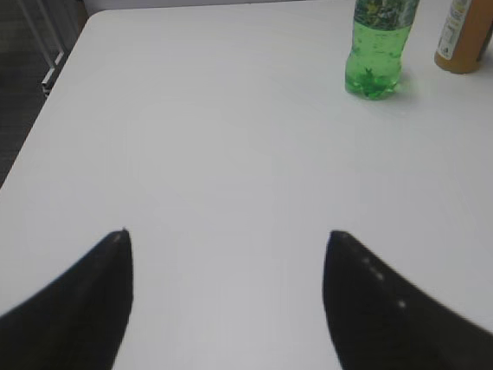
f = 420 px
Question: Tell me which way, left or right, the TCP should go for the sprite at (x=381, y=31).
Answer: From the hand's current position, the sprite at (x=381, y=31) is to the right.

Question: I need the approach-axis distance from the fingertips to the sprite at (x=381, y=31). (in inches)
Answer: Projected onto the approach axis, the distance from the fingertips to the sprite at (x=381, y=31) comes to 12.5 inches.

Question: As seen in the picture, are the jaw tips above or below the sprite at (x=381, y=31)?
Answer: The jaw tips appear below the sprite at (x=381, y=31) in the picture.

